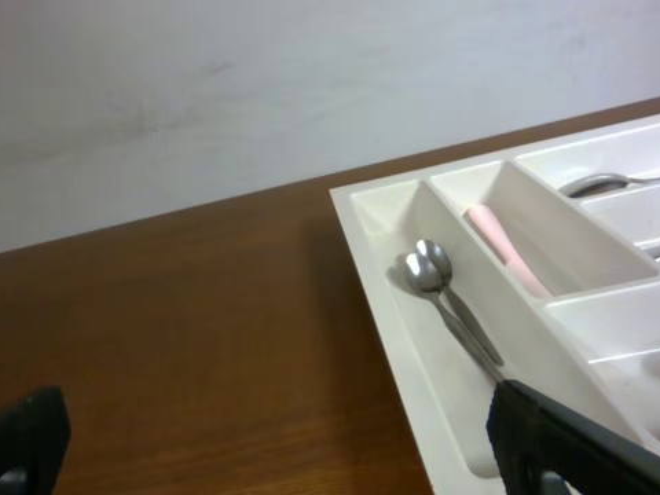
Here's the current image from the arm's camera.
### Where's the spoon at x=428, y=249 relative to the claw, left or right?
right

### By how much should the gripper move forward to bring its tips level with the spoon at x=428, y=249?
approximately 26.8 centimeters

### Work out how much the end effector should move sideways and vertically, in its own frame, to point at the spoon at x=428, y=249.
12.3 centimeters right; 9.4 centimeters down

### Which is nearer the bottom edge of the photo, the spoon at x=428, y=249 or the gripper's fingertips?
the gripper's fingertips

